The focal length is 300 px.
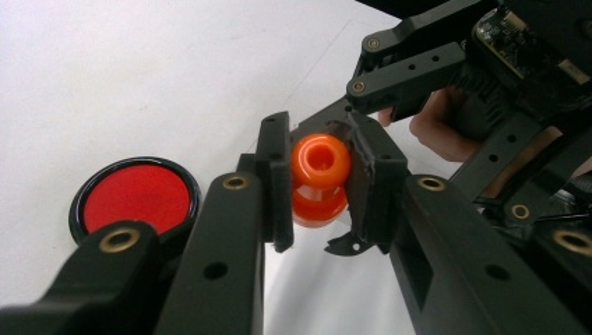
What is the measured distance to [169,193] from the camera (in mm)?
181

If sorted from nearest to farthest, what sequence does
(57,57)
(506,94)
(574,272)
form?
(574,272), (506,94), (57,57)

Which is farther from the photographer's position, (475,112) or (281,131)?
(475,112)

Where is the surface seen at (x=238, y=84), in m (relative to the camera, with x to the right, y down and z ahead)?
(-0.052, -0.074, 0.269)

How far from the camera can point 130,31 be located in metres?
0.279

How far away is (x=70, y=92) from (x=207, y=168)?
12.1cm

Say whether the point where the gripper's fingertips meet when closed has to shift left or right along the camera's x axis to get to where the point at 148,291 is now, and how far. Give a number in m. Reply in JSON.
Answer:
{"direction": "left", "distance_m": 0.034}

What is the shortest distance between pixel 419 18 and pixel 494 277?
0.387ft

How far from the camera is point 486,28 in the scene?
12.3cm

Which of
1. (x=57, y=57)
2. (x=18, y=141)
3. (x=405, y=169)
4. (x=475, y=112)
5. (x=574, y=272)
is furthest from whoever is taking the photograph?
(x=57, y=57)

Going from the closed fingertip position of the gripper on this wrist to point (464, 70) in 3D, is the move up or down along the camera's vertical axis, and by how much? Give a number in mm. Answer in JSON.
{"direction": "up", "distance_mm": 38}

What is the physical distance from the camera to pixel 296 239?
195mm

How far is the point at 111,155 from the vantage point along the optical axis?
201 mm

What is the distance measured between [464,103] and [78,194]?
214 mm

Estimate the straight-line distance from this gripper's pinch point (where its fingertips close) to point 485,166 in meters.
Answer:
0.066

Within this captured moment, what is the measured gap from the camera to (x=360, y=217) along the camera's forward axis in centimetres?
9.3

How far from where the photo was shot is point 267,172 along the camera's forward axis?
85mm

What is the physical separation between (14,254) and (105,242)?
0.479 ft

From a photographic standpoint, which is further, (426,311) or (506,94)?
(506,94)

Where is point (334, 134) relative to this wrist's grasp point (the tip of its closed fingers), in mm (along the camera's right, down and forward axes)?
(9, -8, 4)

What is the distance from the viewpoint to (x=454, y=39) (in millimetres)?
139

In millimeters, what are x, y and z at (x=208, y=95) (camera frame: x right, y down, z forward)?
(-73, -60, 253)

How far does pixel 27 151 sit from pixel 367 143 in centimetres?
21.5

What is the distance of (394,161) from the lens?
0.084 meters

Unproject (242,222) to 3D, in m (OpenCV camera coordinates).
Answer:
(-0.012, 0.012, 0.066)

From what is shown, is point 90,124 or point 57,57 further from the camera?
point 57,57

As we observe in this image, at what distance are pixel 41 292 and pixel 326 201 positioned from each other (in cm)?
15.1
